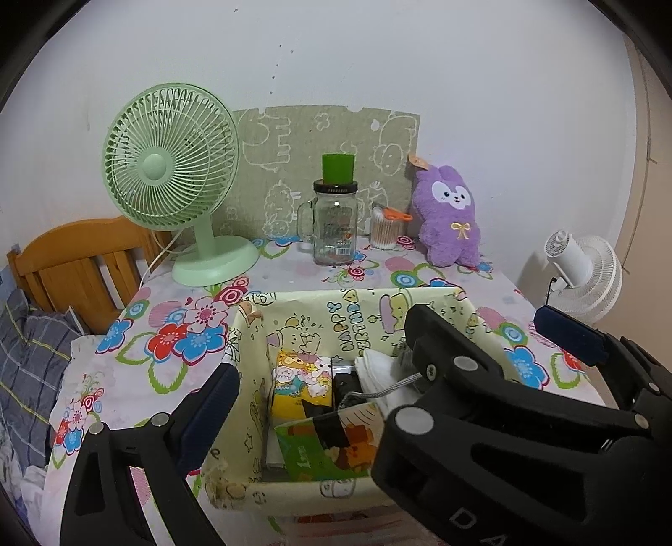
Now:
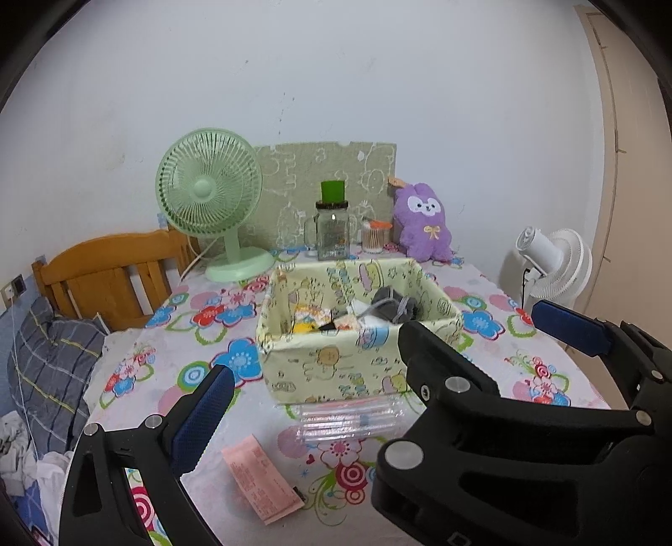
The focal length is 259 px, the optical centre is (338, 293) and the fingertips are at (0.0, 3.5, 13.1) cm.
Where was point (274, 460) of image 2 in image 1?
out of view
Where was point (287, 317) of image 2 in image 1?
[265, 373]
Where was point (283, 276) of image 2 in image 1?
[257, 313]
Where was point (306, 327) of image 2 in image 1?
[293, 403]
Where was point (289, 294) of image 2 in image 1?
[267, 336]
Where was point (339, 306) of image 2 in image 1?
[344, 353]
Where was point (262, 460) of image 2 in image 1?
out of view
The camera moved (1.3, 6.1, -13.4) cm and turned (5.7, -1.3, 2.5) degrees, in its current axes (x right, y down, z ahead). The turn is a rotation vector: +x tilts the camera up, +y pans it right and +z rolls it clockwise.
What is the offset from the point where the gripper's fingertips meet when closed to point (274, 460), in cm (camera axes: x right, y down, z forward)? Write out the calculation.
Same point in image 1: out of view, so can't triangulate
Depth by eye ≈ 20.1 cm
Right of the camera ≈ -6.1 cm
Down from the camera ≈ 15.6 cm
From the fingertips = (right, down, depth) − fingertips = (-6.1, 15.6, 20.1) − (0.0, 3.5, 13.1) = (-6.1, 12.1, 7.0) cm
Would the fingertips close on that exact spot? no
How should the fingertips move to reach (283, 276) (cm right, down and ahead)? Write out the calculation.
Same point in image 1: (257, 313)
Lens distortion: small
Without the rotation = (257, 313) rotated by (-5.7, 1.3, -2.5) degrees = (264, 342)
Shift in y = 342 − 276 = 66 px
Pixels from centre = 342 − 293 = 49 px
Depth = (focal length × move down − pixels from centre × move ahead) ÷ shift = (259 × 6.1 − 49 × (-13.4)) ÷ 66 = (1579.9 − (-656.6)) ÷ 66 = 2236.5 ÷ 66 = 33.9 cm
Right of the camera ≈ -7.4 cm
Down from the camera ≈ -2.3 cm
From the fingertips = (right, down, depth) − fingertips = (-7.4, -2.3, 33.9) − (0.0, 3.5, 13.1) = (-7.4, -5.8, 20.8) cm
Would the fingertips close on that exact spot? no
